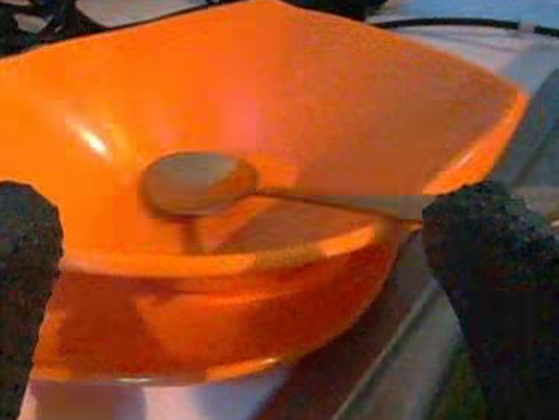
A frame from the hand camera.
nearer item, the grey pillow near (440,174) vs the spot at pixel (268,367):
can't see any grey pillow
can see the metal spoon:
yes
